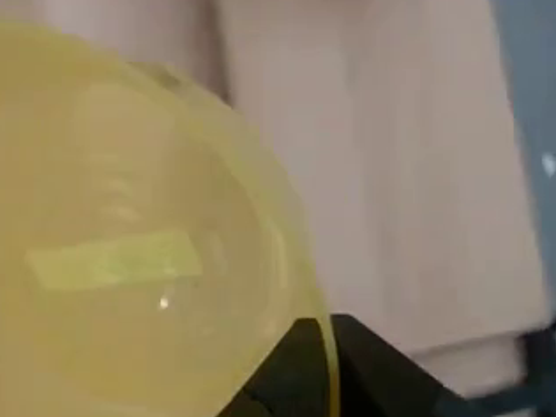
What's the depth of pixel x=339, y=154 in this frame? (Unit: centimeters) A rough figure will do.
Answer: around 34 centimeters
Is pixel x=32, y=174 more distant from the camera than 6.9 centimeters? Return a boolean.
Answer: true
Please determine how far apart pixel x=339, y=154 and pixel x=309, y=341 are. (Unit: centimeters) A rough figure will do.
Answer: around 26 centimeters
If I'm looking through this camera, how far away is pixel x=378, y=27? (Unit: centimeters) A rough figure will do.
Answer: around 37 centimeters
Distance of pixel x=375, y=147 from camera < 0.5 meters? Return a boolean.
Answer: true
